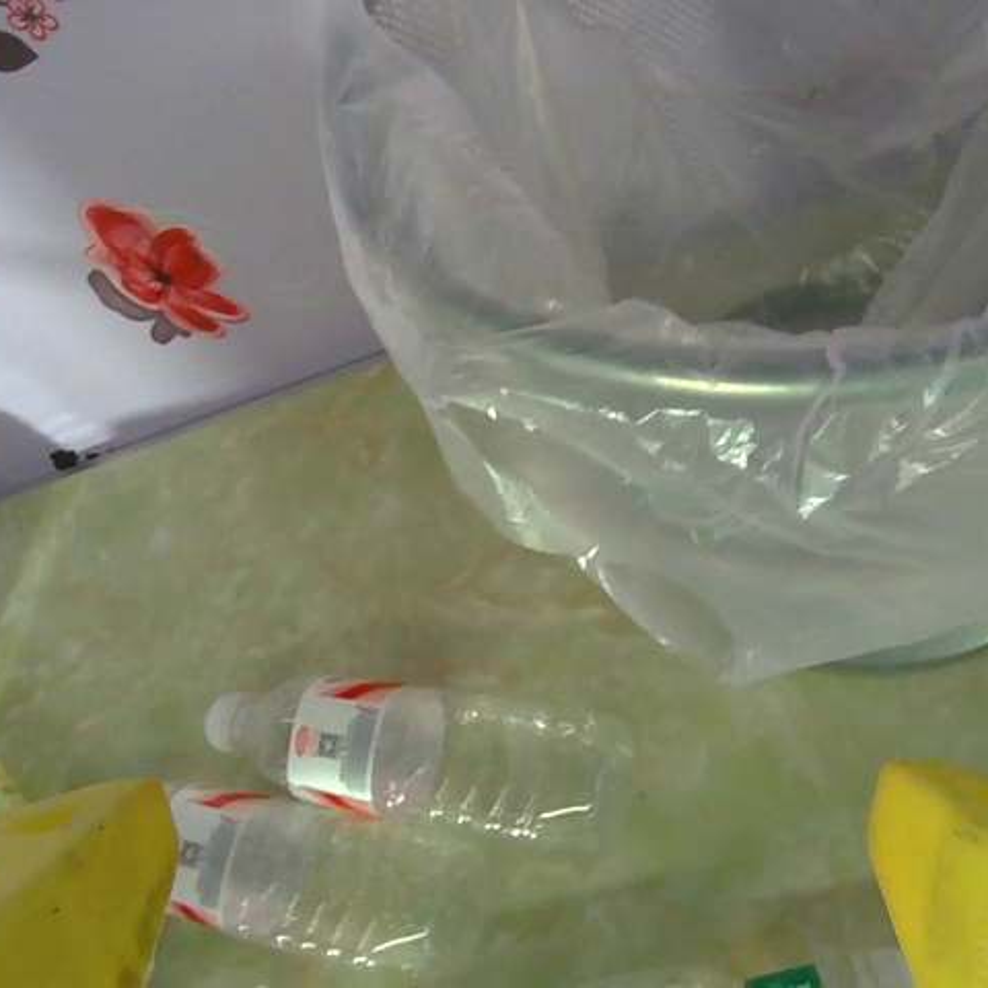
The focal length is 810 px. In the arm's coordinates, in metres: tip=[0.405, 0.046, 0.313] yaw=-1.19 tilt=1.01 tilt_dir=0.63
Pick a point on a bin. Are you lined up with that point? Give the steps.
Bin: at (748, 371)
Spot straight below the gripper: (784, 912)
Offset right in the picture ≈ 0.034 m (measured parallel to the ground, though from here the point appears left of the landing spot)
Offset up in the picture ≈ 0.067 m
Picture right, in the arm's axes = (cos(yaw), sin(yaw)) = (cos(-1.19), sin(-1.19)) = (0.372, -0.928)
Picture up, in the arm's axes = (-sin(yaw), cos(yaw)) = (0.928, 0.372)
Move = offset right × picture right + offset up × picture up = 0.034 × (0.372, -0.928) + 0.067 × (0.928, 0.372) = (0.075, -0.007) m
Target = tip + move = (0.405, 0.046) + (0.075, -0.007) = (0.480, 0.039) m
Distance to move = √(0.075² + (-0.007)²) = 0.075 m
Lined up (within 0.02 m)? 0.075 ≥ 0.02, so no
